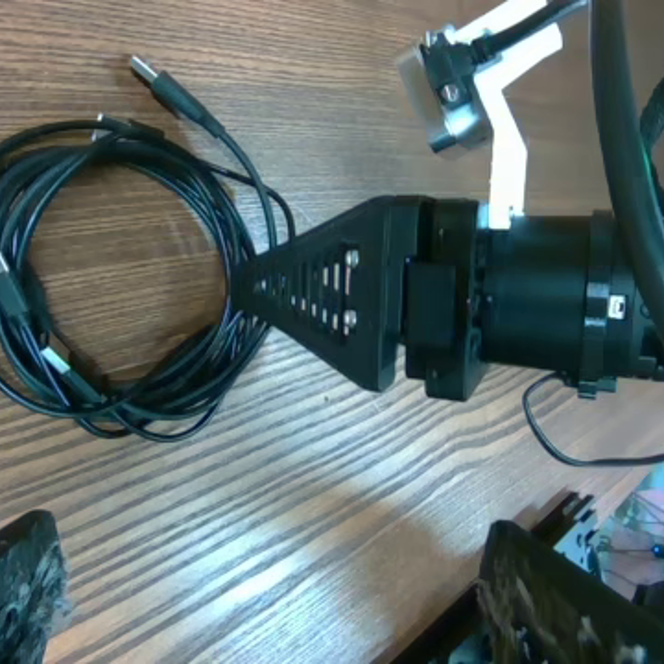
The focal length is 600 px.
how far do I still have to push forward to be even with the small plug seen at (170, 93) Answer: ~21.3 centimeters
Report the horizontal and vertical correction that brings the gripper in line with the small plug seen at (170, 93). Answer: Left by 4.8 centimeters, up by 5.1 centimeters
